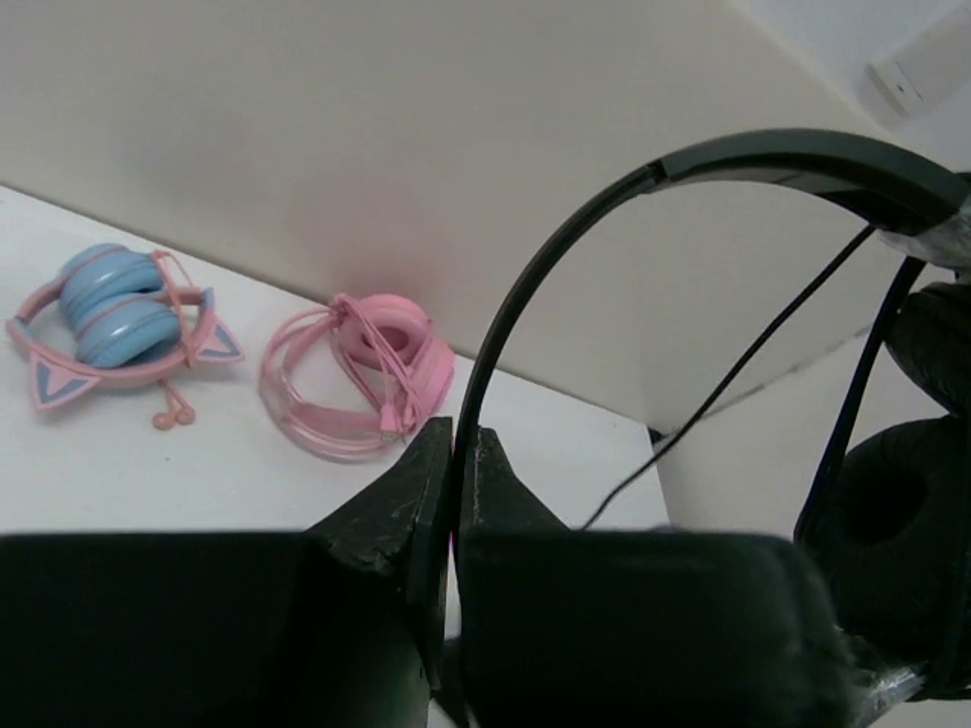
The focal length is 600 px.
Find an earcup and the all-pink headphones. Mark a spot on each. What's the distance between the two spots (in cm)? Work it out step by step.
Earcup: pixel (929, 340), depth ≈ 13.9 cm
All-pink headphones: pixel (383, 334), depth ≈ 67.7 cm
Gap across the image ≈ 22.4 cm
Depth gap = 67.7 − 13.9 = 53.8 cm
Straight-line distance = √(gap across the image² + depth gap²) = √(22.4² + 53.8²) = 58.3 cm
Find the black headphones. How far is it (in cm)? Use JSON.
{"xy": [885, 519], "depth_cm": 15.3}
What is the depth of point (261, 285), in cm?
69.2
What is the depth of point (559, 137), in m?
0.549
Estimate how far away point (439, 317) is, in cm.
77.1
